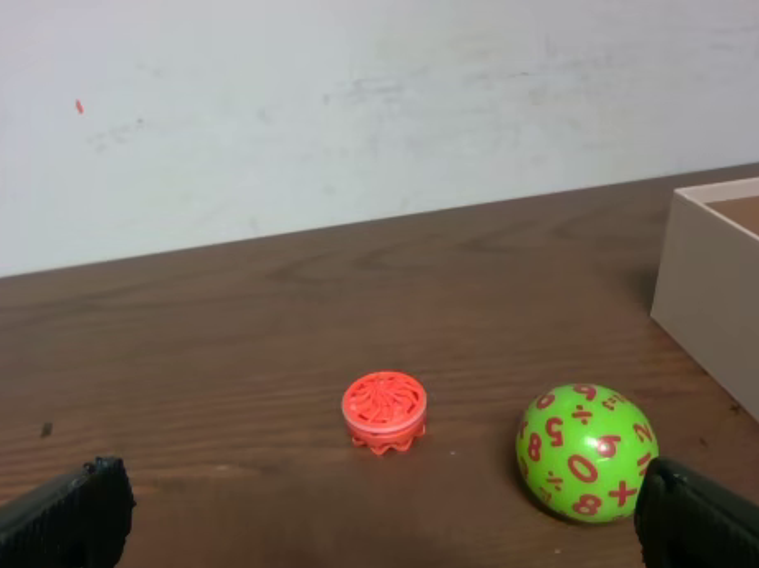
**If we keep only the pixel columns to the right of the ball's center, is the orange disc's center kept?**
no

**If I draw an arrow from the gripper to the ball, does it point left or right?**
right

